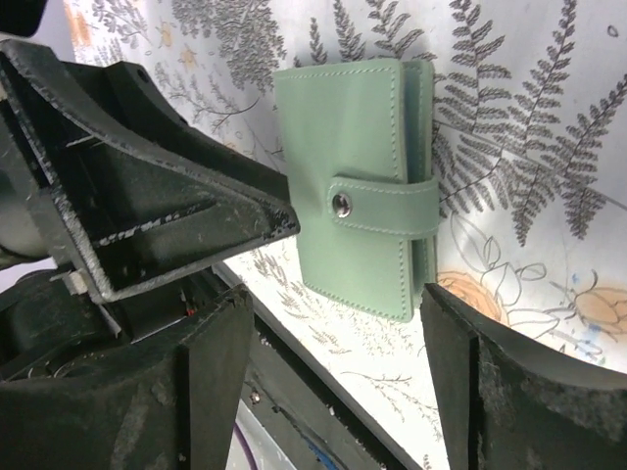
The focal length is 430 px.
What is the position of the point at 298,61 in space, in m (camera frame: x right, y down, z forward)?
(-0.007, -0.080, 0.196)

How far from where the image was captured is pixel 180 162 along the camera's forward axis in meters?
0.168

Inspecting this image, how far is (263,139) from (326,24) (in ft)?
0.262

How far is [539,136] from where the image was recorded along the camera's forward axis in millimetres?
125

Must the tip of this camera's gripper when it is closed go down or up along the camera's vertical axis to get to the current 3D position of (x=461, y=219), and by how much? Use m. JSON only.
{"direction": "up", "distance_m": 0.026}

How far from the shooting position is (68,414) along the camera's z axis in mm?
52

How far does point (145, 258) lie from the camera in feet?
0.600

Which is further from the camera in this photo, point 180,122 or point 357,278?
point 180,122

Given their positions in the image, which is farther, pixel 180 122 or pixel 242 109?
pixel 242 109

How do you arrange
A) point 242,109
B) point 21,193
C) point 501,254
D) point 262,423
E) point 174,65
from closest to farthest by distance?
point 501,254
point 21,193
point 242,109
point 174,65
point 262,423

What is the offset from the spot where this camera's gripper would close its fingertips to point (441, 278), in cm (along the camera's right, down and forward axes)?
(4.5, -0.2, 2.6)

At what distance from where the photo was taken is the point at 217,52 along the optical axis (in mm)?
244

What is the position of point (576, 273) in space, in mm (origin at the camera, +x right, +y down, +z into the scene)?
(85, 12, 130)

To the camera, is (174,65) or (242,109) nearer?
(242,109)

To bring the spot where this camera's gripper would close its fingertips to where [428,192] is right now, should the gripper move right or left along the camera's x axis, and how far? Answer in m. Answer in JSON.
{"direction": "right", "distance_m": 0.032}

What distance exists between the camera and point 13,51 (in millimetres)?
151

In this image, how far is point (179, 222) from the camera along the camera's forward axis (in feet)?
0.581

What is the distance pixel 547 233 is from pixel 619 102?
0.044 m

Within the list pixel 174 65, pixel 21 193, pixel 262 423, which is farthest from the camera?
pixel 262 423

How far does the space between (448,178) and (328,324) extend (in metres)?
0.130

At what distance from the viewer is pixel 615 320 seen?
12.6 centimetres

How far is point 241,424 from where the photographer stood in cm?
44.4

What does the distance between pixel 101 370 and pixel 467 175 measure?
126 mm

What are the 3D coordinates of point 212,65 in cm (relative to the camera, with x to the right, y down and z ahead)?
(-5.9, -10.0, 25.4)

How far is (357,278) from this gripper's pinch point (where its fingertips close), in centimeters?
3.6

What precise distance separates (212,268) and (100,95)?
0.199 meters

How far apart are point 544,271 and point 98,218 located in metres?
0.168
